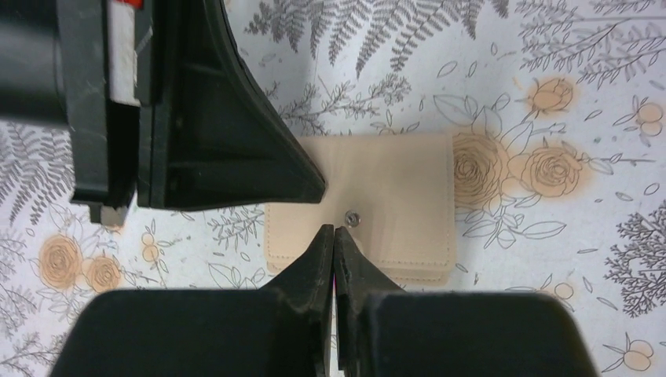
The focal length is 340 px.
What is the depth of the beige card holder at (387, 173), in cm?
19.5
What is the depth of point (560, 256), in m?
0.173
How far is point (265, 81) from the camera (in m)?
0.215
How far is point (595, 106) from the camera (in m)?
0.172
